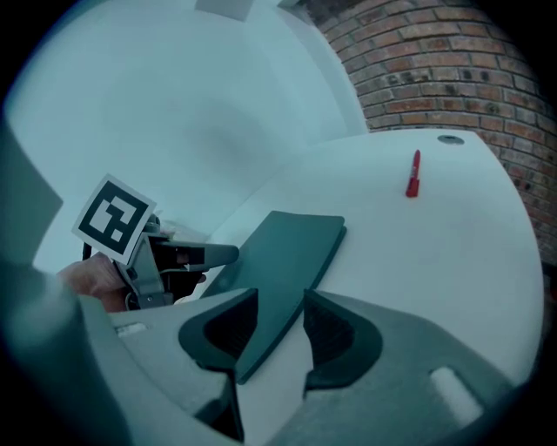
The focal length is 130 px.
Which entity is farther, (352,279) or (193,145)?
(193,145)

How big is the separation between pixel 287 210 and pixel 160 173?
37.3 cm

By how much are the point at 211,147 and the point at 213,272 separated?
36.1cm

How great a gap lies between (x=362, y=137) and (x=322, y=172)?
23.9 centimetres

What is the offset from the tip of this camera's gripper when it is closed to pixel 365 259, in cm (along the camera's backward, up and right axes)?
(-1.3, 1.5, 9.6)

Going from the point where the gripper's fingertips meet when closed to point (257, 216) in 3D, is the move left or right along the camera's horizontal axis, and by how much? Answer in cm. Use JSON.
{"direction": "left", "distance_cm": 4.8}

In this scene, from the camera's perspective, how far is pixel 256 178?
460 millimetres

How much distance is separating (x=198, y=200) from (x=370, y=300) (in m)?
0.449

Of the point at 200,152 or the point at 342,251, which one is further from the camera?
the point at 200,152

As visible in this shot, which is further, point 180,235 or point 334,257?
point 180,235

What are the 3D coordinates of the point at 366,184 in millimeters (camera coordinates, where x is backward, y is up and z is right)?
(-194, 64, 147)

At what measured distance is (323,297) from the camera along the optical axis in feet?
0.270

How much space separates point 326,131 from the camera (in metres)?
0.527

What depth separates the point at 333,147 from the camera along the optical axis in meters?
0.393

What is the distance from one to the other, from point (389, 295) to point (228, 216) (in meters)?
0.445

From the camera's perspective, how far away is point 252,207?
0.375 metres

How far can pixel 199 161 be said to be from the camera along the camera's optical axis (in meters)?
0.343

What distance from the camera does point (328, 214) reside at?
0.194 m

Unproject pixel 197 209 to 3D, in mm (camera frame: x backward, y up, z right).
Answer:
(-369, 39, -256)

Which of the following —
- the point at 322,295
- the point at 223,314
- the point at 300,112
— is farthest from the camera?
the point at 300,112

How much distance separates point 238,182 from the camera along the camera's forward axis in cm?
42.7

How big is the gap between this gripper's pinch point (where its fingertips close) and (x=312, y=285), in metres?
0.051

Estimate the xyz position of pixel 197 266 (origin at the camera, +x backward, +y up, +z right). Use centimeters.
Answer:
(-13.7, -5.2, -9.6)

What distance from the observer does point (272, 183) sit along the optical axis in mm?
434

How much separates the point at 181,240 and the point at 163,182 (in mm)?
184

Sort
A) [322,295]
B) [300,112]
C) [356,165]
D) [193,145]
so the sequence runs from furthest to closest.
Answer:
[300,112]
[193,145]
[356,165]
[322,295]

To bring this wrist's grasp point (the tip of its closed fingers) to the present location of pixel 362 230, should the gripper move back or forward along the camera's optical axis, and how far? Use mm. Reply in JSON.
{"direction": "forward", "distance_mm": 38}
